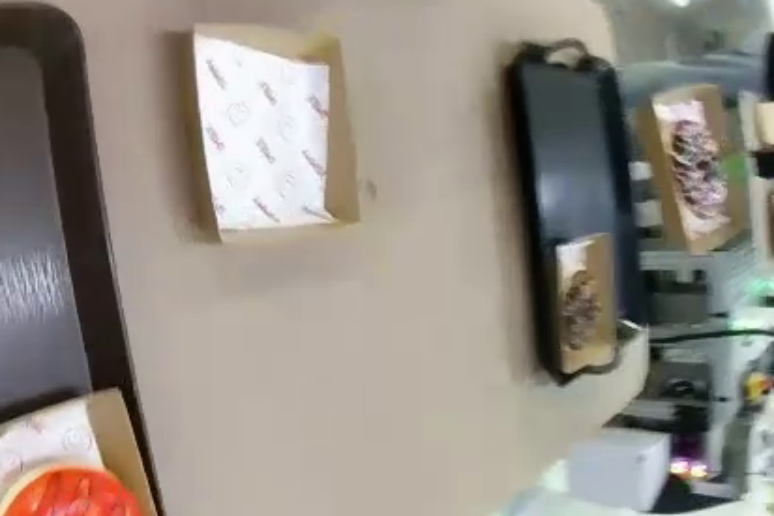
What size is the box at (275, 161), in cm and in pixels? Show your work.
Real size ≈ 14.9 cm
Edges: (259, 28), (285, 234)
Size in the image = √((285 - 259)² + (234 - 28)²) = 208 px
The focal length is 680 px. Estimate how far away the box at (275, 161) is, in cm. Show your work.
Depth = focal length · real size / size in the image = 680 · 14.9 / 208 = 48.7 cm
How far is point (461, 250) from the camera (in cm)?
63.7
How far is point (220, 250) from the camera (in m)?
0.454
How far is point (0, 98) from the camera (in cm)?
33.9
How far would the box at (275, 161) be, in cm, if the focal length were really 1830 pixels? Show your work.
Depth = focal length · real size / size in the image = 1830 · 14.9 / 208 = 131.1 cm
